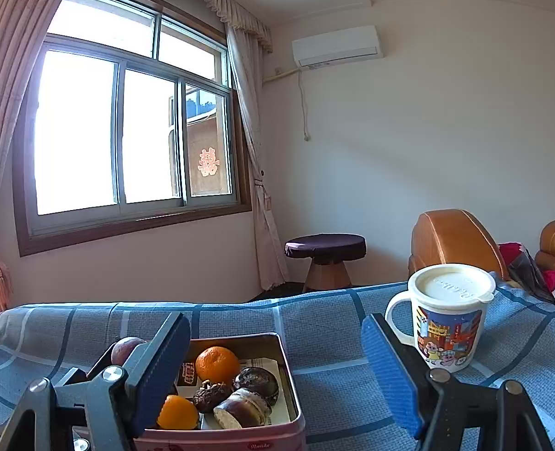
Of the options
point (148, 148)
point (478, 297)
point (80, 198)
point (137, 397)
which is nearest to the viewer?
point (137, 397)

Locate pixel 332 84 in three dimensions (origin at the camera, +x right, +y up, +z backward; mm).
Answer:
(507, 1295, -2331)

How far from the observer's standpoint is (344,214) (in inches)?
96.63

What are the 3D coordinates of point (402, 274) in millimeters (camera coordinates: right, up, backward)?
(1109, -423, -2297)

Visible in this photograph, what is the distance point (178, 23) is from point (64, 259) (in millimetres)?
1810

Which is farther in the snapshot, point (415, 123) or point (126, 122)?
point (415, 123)

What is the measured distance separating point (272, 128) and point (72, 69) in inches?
74.38

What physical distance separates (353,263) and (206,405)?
7.856ft

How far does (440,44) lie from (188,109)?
7.439 ft

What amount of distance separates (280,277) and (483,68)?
275.2 cm

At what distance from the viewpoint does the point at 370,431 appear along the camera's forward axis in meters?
0.18

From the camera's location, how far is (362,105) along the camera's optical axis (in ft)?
7.39

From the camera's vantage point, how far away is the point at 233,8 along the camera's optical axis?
1888mm

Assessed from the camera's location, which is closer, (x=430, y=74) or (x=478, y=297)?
(x=478, y=297)

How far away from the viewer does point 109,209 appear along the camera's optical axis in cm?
129.7

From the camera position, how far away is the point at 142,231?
1.44 metres

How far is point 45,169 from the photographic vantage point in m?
0.98

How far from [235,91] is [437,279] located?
240.6 centimetres

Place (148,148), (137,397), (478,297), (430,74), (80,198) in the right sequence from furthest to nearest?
(430,74) > (148,148) > (80,198) > (478,297) > (137,397)

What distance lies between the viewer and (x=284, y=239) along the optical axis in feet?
8.79

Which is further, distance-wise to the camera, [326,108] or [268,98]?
[268,98]

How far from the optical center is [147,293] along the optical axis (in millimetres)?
1434

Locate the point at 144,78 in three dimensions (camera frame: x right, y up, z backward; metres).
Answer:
(-0.864, 0.977, -1.519)
